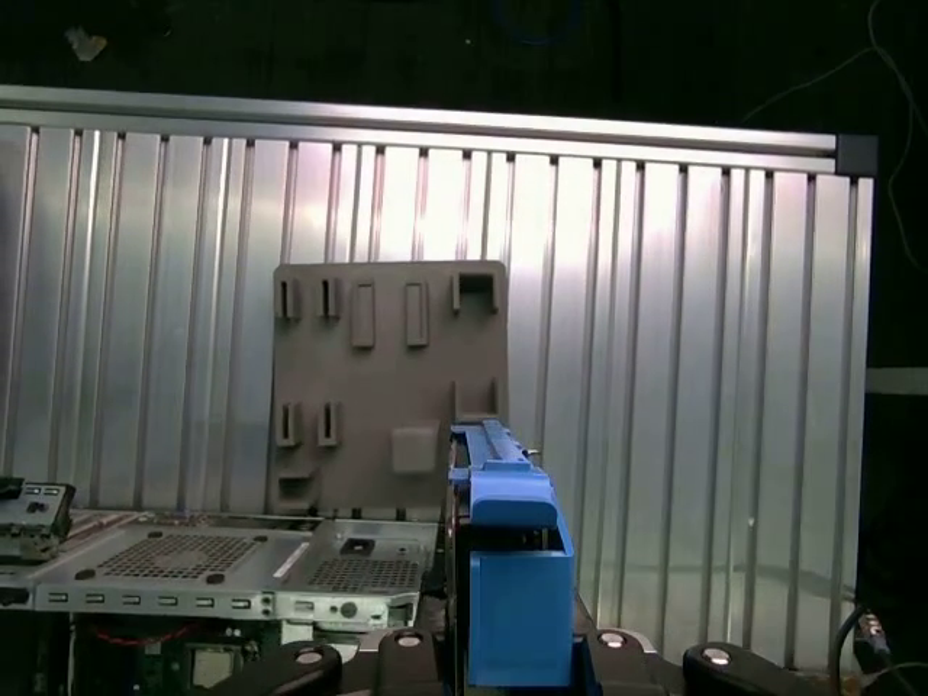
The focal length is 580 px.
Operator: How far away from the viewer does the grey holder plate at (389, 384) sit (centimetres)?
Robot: I'd say 50.8 centimetres.
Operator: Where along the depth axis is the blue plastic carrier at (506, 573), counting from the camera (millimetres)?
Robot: The depth is 111 millimetres.
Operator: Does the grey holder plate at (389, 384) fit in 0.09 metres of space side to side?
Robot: No
